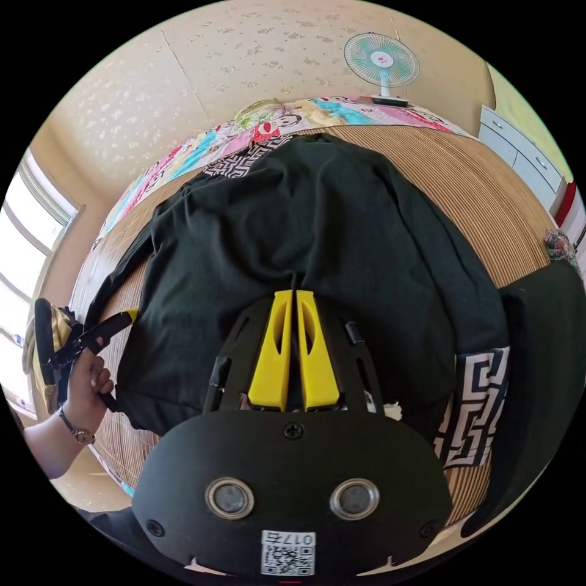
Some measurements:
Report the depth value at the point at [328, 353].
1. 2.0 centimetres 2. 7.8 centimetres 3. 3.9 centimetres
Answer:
2
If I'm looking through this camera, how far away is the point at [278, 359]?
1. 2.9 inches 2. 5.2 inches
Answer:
1
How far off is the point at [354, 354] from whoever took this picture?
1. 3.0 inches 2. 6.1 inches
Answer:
1
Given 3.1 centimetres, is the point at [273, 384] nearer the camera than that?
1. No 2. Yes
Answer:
1
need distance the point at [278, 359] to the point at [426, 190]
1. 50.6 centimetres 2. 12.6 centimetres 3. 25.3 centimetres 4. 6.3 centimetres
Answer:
3
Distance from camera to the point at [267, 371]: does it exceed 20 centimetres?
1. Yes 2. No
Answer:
2
